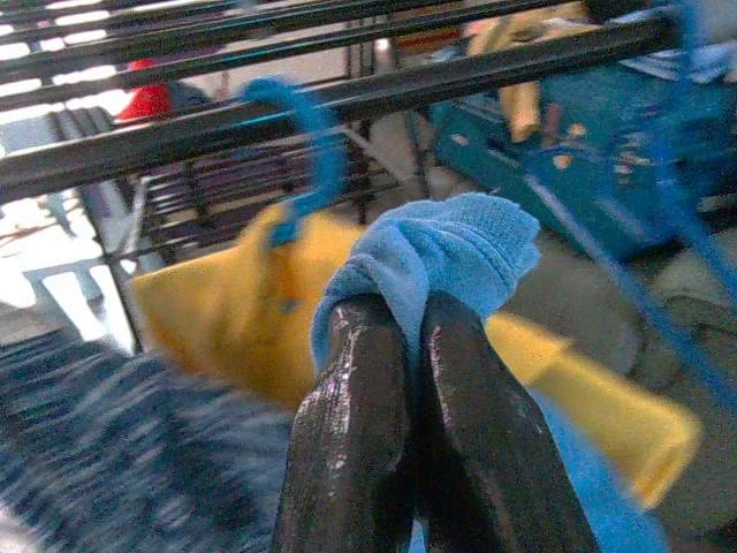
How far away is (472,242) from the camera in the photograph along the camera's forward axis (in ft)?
0.332

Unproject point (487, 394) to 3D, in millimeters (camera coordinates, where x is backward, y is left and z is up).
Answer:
(-64, -16, -16)

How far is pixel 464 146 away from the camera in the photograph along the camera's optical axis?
97.2 centimetres

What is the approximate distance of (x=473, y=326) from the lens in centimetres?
7.4

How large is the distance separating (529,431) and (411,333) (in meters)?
0.023

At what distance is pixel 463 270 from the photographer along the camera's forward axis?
100 mm

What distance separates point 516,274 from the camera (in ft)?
0.345

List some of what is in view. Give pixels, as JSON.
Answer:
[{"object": "blue hanger", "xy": [328, 165]}, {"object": "yellow garment", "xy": [209, 311]}]

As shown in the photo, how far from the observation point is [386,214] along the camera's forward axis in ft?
0.375

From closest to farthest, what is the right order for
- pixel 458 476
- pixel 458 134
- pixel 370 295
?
pixel 458 476, pixel 370 295, pixel 458 134

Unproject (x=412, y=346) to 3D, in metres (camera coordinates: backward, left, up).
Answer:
(-0.075, -0.006, -0.011)

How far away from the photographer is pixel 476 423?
6.1 centimetres

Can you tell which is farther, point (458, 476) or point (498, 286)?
point (498, 286)

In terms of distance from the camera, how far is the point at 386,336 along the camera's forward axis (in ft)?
0.235

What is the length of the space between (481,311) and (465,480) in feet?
0.163

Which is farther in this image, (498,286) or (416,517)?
(498,286)

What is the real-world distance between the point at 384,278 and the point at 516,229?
0.131ft
